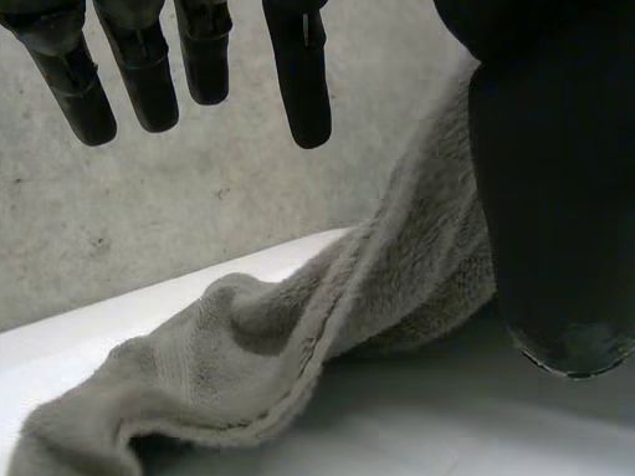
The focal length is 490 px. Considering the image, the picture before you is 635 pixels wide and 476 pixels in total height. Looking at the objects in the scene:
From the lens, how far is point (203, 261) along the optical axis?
0.740 meters

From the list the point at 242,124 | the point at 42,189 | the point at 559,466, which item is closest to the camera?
the point at 559,466

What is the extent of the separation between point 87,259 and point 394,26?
77.7 cm

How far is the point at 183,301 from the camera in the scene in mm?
581

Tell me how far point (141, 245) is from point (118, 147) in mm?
135

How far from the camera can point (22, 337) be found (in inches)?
20.01

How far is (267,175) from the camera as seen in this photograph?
831 mm

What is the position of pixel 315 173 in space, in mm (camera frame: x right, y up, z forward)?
(-5, 118, 908)

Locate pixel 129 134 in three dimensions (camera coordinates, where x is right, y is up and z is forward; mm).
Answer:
(-254, 139, 657)

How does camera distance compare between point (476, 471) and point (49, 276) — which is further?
point (49, 276)

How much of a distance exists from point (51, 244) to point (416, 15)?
89.9cm

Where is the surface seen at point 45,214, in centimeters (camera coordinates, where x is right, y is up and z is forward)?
(-33.1, 2.9, 58.0)

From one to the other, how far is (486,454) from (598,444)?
4.8cm

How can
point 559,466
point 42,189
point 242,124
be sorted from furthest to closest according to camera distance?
point 242,124
point 42,189
point 559,466

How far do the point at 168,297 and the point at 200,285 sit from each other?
58 mm

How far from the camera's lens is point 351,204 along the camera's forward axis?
98.1 cm

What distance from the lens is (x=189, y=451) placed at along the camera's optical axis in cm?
23.9

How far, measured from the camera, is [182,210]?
2.343ft

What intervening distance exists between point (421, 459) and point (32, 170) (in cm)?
55.6

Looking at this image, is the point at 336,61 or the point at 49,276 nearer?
the point at 49,276

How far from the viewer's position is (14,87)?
1.827ft

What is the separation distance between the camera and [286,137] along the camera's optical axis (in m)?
0.860

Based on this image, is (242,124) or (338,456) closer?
(338,456)
